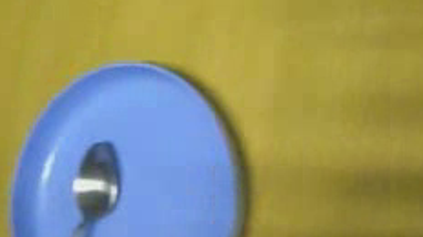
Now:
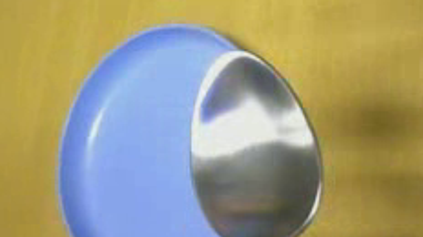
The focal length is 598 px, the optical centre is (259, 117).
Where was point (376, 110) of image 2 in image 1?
[333, 173]
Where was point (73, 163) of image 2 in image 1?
[26, 196]
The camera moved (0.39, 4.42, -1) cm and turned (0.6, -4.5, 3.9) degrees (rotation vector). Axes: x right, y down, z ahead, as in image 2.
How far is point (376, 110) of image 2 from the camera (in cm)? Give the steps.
Match in image 1: (333, 173)
Lens distortion: too large to triangulate
Depth ≈ 36.0 cm
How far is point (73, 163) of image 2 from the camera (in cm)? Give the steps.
Match in image 1: (26, 196)
Lens distortion: too large to triangulate
Depth ≈ 45.8 cm
